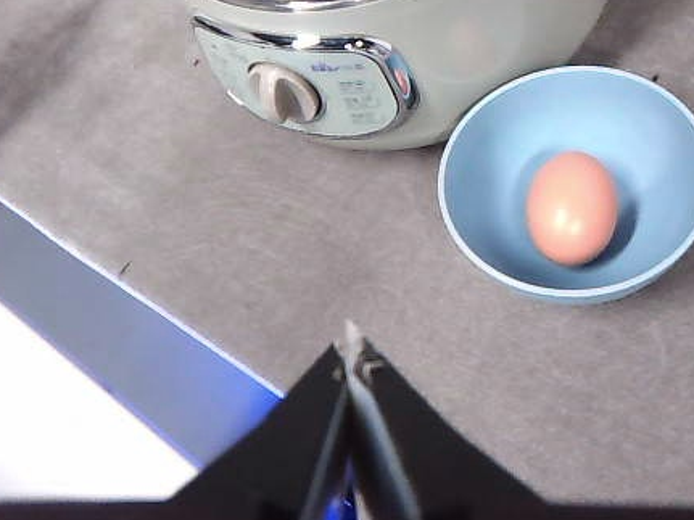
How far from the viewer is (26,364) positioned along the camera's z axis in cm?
44.1

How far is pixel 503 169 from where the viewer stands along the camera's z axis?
375mm

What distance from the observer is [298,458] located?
0.295ft

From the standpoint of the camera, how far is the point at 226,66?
0.37m

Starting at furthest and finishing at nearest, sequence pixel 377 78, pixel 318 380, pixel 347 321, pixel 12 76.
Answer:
1. pixel 12 76
2. pixel 347 321
3. pixel 377 78
4. pixel 318 380

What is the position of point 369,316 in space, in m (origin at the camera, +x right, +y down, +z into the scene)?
(0.012, 0.030, 0.389)

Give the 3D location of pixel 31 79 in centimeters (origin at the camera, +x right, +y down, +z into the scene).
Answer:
(-23.8, -13.6, 54.4)

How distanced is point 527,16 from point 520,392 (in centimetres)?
17.8

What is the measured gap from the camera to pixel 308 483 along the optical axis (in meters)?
0.08

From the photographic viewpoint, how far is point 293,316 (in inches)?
15.80

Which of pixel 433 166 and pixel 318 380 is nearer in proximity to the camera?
pixel 318 380

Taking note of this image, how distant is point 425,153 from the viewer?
41.9cm

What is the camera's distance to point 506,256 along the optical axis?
35.8 centimetres

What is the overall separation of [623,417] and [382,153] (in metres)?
0.20

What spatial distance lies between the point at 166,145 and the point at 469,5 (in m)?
0.24

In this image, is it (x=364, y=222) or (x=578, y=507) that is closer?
(x=578, y=507)

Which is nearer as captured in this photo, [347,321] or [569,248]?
[569,248]

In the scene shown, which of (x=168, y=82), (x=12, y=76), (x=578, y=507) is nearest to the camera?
(x=578, y=507)

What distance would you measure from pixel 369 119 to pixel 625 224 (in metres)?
0.14

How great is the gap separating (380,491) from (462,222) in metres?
0.26

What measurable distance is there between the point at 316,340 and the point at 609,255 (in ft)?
0.51

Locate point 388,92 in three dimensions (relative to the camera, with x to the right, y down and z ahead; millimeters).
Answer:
(20, -80, 341)

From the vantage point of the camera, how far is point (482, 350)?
1.194 ft
